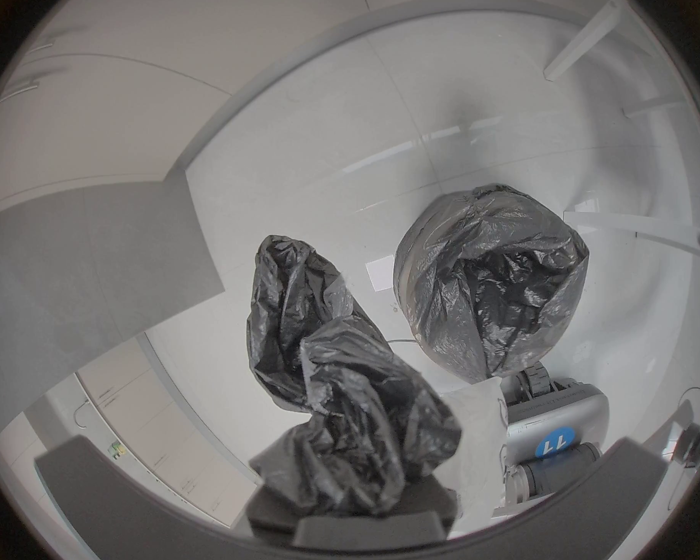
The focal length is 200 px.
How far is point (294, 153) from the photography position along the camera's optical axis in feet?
1.50

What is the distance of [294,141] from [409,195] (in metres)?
0.33

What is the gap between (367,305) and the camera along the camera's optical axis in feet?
1.74

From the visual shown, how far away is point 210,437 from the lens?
141.9 cm

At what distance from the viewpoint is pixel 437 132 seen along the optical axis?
356 millimetres

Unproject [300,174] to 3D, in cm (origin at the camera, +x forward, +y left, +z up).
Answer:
(47.2, 12.7, 27.3)

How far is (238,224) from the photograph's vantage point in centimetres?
57.2

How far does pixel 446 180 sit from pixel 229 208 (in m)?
0.63

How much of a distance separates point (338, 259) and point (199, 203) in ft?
1.92

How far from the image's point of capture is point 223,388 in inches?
37.85

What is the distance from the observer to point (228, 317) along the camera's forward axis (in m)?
0.72

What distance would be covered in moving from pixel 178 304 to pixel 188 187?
45.6 centimetres

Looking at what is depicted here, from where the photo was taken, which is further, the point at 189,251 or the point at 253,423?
the point at 253,423

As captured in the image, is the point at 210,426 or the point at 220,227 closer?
the point at 220,227

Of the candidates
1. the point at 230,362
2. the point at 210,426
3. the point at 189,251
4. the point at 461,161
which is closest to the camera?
the point at 461,161

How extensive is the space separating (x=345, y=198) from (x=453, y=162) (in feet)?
0.86

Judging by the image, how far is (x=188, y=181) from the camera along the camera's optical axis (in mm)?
588

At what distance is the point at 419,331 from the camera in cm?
23.4

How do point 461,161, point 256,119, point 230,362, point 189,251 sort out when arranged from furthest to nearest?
point 230,362, point 189,251, point 256,119, point 461,161

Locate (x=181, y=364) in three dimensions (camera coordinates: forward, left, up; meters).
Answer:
(1.105, 1.244, -0.615)

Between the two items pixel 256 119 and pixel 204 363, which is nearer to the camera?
pixel 256 119

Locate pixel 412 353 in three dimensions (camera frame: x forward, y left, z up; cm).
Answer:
(53.6, -18.0, -21.2)

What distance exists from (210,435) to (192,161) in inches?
93.74
